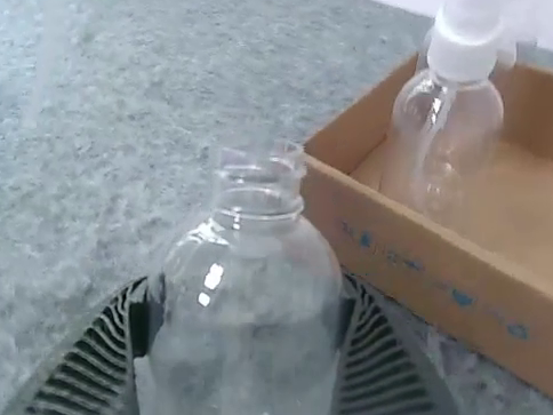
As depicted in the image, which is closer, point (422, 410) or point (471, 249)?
point (422, 410)

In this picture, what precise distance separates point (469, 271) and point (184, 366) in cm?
13.9

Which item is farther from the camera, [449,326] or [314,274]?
[449,326]

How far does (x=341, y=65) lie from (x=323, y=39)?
46mm

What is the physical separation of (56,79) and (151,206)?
16.7 cm

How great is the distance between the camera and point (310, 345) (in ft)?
0.39

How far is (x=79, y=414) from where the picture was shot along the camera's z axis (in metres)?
0.08

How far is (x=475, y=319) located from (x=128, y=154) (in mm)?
228

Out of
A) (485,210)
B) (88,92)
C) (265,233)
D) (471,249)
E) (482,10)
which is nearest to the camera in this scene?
(265,233)

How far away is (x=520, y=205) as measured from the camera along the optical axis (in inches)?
11.65

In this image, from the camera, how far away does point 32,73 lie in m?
0.40

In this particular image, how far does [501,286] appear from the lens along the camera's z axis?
207mm

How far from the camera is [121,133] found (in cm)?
35.0

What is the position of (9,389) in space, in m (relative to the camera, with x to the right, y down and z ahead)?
(-0.118, 0.080, 0.231)

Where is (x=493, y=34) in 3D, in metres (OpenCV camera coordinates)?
(0.072, -0.057, 0.170)

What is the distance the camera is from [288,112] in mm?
370

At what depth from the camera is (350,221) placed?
0.826 feet

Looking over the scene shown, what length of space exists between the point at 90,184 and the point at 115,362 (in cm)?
23.8

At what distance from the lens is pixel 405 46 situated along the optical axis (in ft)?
1.42

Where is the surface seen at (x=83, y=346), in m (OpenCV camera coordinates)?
(-0.035, 0.025, 0.095)

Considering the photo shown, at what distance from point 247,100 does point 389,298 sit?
0.19m

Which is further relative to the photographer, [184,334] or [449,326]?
[449,326]

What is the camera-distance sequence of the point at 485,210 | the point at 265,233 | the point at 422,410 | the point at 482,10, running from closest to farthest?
the point at 422,410
the point at 265,233
the point at 482,10
the point at 485,210
